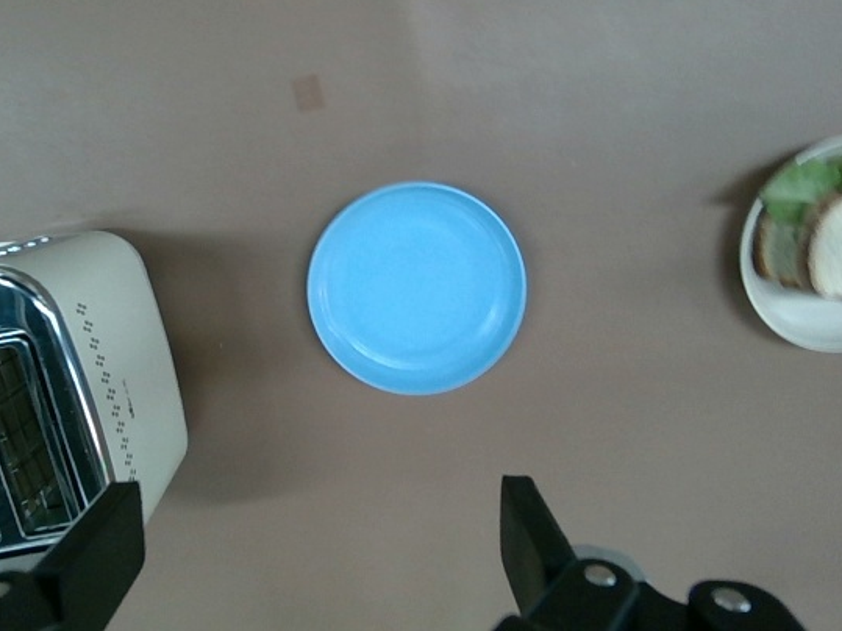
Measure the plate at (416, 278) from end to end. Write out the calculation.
Real size ≈ 20.0 cm
Opposite edges: (308, 288), (525, 288)
Size in pixels = 525 − 308 = 217 px
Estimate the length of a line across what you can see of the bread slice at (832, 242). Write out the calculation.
Real size ≈ 8.8 cm
Opposite edges: (832, 199), (832, 297)
Size in pixels = 297 − 199 = 98 px
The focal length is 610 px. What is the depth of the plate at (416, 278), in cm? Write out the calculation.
Depth = focal length × real size ÷ size in pixels = 610 × 20.0 ÷ 217 = 56.2 cm
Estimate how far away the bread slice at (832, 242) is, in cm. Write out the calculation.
Depth = focal length × real size ÷ size in pixels = 610 × 8.8 ÷ 98 = 54.8 cm
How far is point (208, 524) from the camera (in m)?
0.622
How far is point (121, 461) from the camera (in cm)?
43.5
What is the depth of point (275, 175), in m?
0.552
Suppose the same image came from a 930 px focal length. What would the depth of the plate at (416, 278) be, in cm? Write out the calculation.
Depth = focal length × real size ÷ size in pixels = 930 × 20.0 ÷ 217 = 85.7 cm
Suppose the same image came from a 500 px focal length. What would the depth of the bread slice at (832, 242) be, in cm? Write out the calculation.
Depth = focal length × real size ÷ size in pixels = 500 × 8.8 ÷ 98 = 44.9 cm
